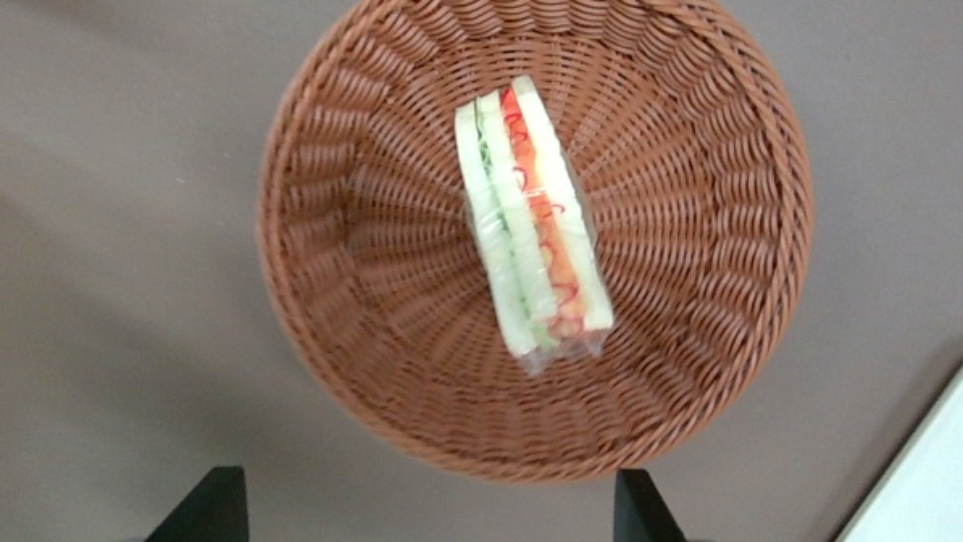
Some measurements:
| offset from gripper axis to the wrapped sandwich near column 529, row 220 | right: 34 mm; up: 58 mm |
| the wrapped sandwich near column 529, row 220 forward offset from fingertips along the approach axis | 129 mm |
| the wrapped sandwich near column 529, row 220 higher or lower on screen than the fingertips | higher |
